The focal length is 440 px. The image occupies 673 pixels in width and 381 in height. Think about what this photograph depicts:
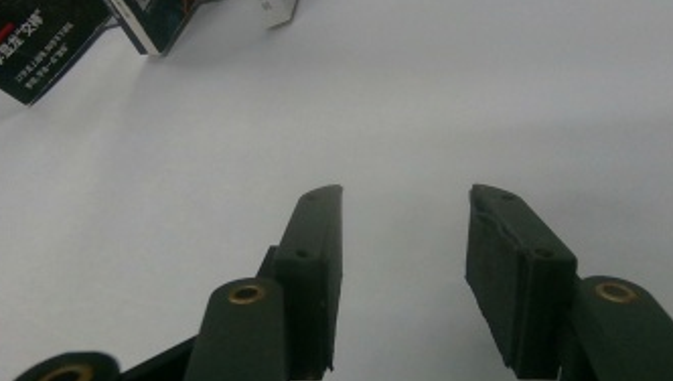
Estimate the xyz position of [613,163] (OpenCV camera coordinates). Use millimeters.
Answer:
(86, -9, 131)

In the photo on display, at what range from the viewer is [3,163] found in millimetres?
300

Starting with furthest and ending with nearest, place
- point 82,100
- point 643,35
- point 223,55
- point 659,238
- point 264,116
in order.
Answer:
point 82,100 → point 223,55 → point 264,116 → point 643,35 → point 659,238

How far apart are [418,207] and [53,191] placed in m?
0.209

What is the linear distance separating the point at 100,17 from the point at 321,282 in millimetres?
367

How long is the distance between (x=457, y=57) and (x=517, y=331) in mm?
136

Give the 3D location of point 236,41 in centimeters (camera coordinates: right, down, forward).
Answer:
(-5.8, -8.8, 26.4)

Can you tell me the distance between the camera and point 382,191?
0.529ft

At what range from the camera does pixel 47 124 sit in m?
0.305

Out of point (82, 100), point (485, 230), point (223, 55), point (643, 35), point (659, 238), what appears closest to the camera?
point (485, 230)

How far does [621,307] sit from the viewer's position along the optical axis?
62 millimetres

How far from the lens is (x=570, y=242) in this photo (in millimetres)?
123

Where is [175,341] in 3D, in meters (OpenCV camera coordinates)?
(-0.058, 0.054, 0.162)

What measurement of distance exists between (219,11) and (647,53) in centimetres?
24.9

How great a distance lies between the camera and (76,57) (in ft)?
1.143

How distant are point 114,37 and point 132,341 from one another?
0.263 metres

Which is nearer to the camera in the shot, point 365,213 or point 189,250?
point 365,213

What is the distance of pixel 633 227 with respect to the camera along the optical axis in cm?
11.9

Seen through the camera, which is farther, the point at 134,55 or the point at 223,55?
the point at 134,55

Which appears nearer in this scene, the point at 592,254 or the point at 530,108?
the point at 592,254

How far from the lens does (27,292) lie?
0.694 feet

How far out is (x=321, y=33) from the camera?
23.1 centimetres

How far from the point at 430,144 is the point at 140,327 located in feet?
0.427
